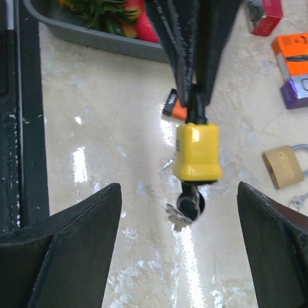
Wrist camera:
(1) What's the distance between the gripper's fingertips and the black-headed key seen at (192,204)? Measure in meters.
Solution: Distance from the claw tips to the black-headed key seen at (192,204) is estimated at 0.025 metres.
